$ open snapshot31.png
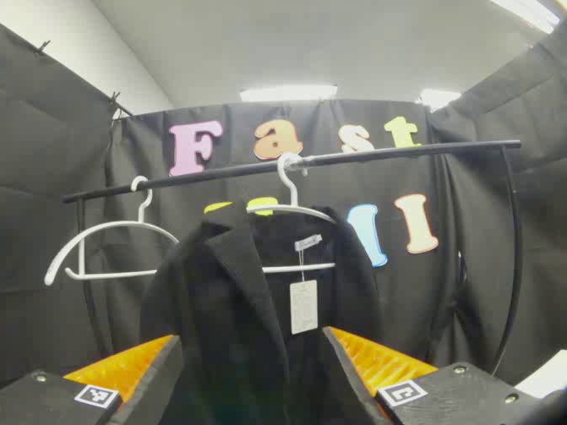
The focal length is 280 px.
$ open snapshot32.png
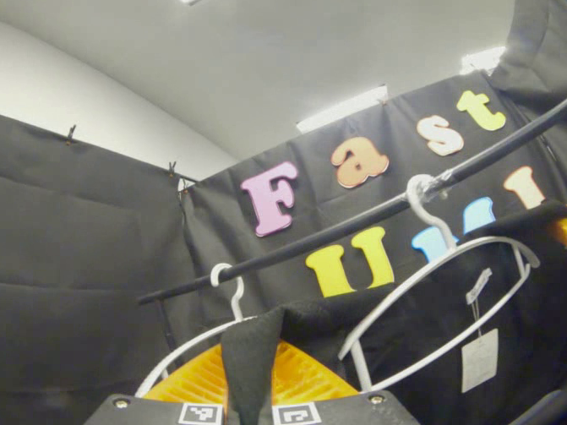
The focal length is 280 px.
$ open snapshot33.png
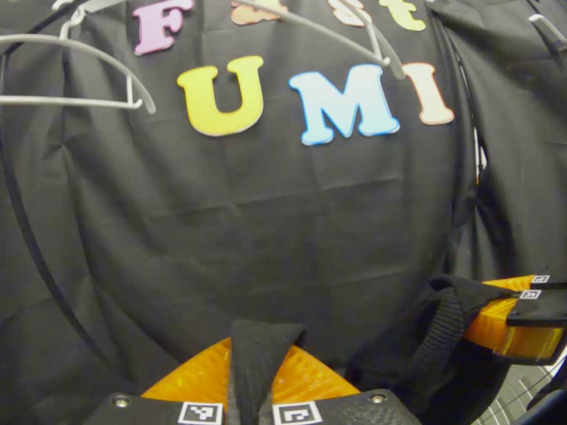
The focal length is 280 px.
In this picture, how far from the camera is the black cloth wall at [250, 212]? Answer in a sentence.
From the lens, the black cloth wall at [250, 212] is about 83.9 centimeters away.
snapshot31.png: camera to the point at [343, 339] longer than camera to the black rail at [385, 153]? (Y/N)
N.
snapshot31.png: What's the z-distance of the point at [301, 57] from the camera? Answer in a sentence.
The point at [301, 57] lies at roughly 239.3 centimeters from the camera.
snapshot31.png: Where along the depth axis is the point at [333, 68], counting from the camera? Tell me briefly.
The point at [333, 68] sits 250.6 centimeters from the camera.
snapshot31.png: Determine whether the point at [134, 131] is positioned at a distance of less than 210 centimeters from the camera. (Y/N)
Y.
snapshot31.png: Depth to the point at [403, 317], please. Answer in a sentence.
From the lens, the point at [403, 317] is about 97.0 centimeters away.
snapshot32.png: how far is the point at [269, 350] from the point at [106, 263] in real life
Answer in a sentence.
The direct distance between the point at [106, 263] and the point at [269, 350] works out to 96.4 centimeters.
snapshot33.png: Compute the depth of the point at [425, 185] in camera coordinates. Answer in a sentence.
The camera is separated from the point at [425, 185] by 82.4 centimeters.
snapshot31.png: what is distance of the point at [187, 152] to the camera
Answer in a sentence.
The photo places the point at [187, 152] at a depth of 128.8 centimeters.
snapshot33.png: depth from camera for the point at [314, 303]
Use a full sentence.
The camera's distance to the point at [314, 303] comes out to 86.8 centimeters.
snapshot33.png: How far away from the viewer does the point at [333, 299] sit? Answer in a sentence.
Relative to the camera, the point at [333, 299] sits at a depth of 86.4 centimeters.
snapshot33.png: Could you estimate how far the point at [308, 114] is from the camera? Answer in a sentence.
The point at [308, 114] has a depth from the camera of 82.2 centimeters.
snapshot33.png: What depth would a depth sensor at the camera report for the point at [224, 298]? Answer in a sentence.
The camera sees the point at [224, 298] at a depth of 87.1 centimeters.
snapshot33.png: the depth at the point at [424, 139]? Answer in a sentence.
The range from the camera to the point at [424, 139] is 81.1 centimeters.
